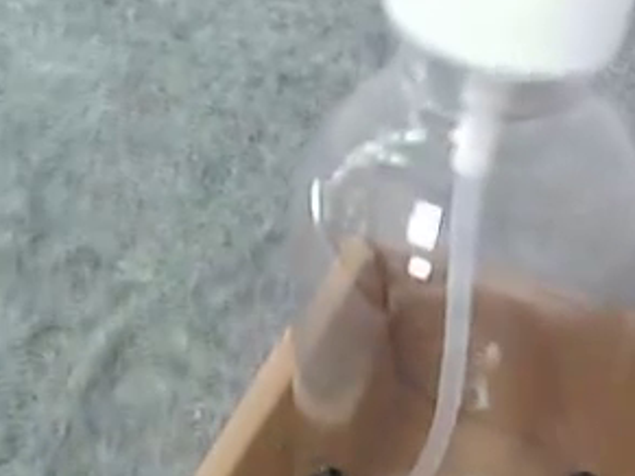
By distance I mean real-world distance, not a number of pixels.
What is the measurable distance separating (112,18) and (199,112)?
1.51 inches

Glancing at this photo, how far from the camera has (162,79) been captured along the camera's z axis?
249mm

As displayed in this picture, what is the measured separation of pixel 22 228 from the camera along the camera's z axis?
0.227 metres

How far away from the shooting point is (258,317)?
21.0 cm

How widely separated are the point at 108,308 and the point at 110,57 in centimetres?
7.1

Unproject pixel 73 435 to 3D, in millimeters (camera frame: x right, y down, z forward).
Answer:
(-48, 39, 199)

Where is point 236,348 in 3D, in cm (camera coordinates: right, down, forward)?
(-1.7, 2.3, 20.7)

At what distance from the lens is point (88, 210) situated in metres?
0.229

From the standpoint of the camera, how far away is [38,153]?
23.9 centimetres

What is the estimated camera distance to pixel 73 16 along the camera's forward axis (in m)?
0.262

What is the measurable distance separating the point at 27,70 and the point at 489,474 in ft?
0.493

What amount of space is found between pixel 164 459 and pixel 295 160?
76 millimetres

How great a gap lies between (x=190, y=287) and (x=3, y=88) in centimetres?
7.4

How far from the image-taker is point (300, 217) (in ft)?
0.734

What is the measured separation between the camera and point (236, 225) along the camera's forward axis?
22.4cm

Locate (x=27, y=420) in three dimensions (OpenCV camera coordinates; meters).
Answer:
(-0.057, 0.036, 0.201)

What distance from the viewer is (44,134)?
0.793ft

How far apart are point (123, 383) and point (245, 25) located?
10.0 cm
